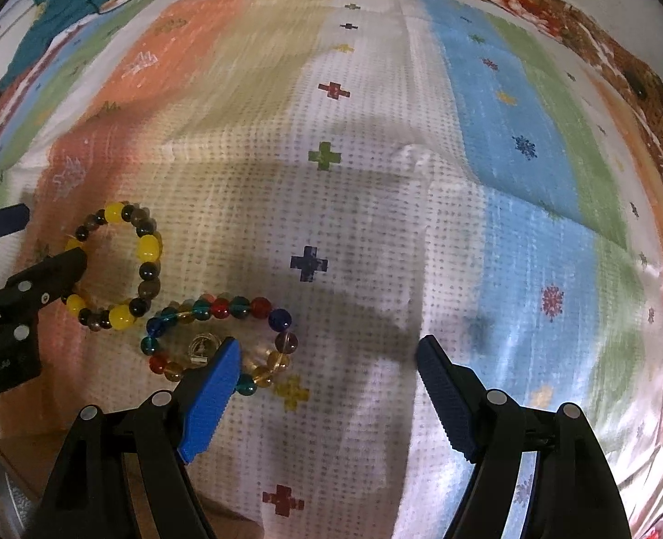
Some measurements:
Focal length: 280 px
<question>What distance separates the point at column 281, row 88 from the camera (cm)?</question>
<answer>15.2 cm</answer>
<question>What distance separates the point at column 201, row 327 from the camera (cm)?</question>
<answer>11.7 cm</answer>
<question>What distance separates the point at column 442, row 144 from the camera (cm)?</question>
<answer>14.7 cm</answer>
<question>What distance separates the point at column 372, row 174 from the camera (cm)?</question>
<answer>13.6 cm</answer>
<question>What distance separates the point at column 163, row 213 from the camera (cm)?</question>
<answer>12.9 cm</answer>
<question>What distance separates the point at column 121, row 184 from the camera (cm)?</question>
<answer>13.3 cm</answer>
